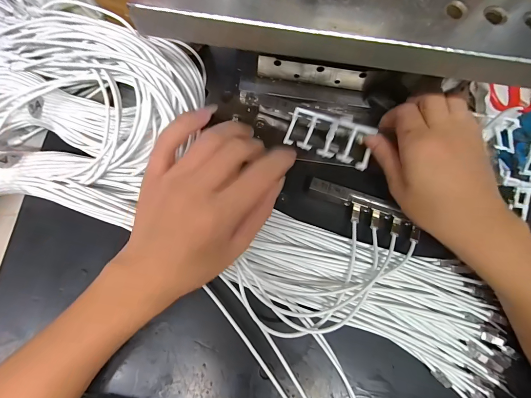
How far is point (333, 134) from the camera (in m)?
0.316
